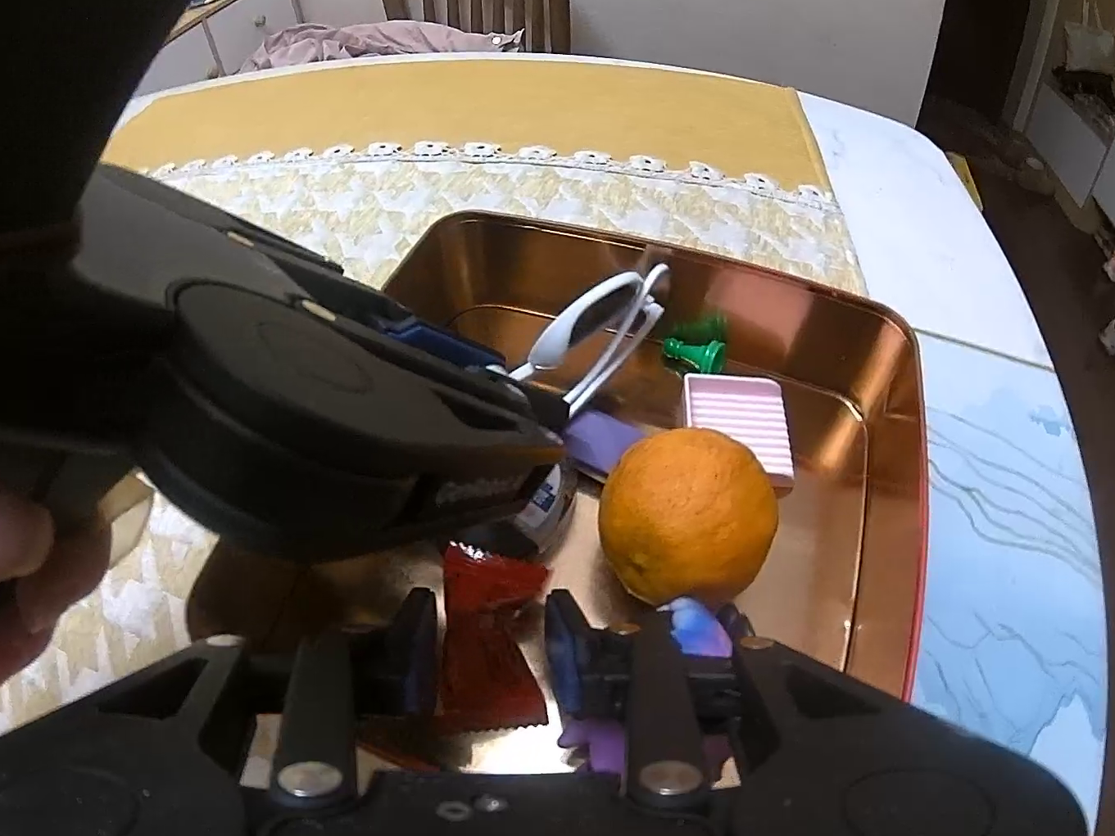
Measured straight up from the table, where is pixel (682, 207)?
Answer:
0.0 cm
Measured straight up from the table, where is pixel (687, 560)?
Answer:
5.2 cm
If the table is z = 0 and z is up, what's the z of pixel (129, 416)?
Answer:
15.0 cm
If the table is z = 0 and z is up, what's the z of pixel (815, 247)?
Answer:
0.0 cm
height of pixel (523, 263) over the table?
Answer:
4.1 cm
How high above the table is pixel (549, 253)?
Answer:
4.8 cm
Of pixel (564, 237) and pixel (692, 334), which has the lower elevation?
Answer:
Pixel (692, 334)
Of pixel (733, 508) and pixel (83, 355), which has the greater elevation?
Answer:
Pixel (83, 355)
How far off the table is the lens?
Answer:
19.8 cm
